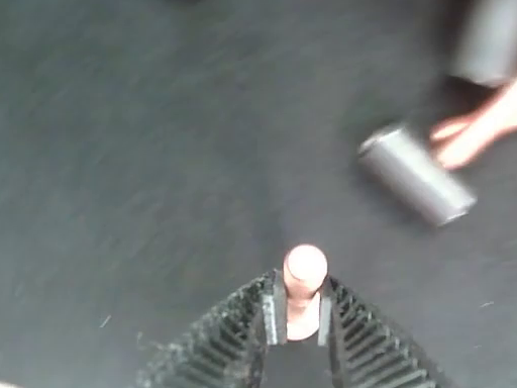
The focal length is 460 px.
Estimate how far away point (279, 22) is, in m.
0.159
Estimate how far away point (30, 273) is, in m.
0.204
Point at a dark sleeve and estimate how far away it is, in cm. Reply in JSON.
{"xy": [412, 176], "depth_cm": 15.7}
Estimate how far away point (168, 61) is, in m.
0.166
